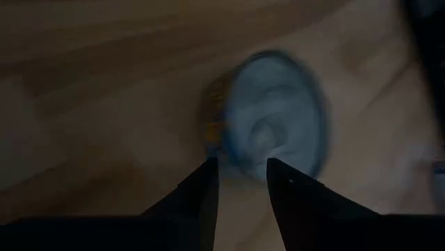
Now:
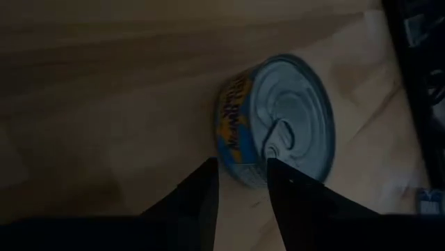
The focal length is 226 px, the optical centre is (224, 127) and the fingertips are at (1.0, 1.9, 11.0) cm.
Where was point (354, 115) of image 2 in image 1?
[361, 91]
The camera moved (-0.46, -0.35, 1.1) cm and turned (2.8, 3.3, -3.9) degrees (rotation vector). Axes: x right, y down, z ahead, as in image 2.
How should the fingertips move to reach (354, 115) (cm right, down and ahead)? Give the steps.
Match in image 1: (361, 91)
Lens distortion: small
Without the rotation = (361, 91) rotated by (-2.8, -3.3, 3.9) degrees = (345, 112)
Shift in x = 345 − 354 = -9 px, too small to triangulate
Estimated depth ≈ 26.7 cm
Right of the camera ≈ 15.6 cm
Down from the camera ≈ -1.5 cm
Offset = (right, down, depth) − fingertips = (15.6, -1.5, 26.7) − (1.0, 1.9, 11.0) = (14.6, -3.4, 15.7) cm
Between the fingers? no
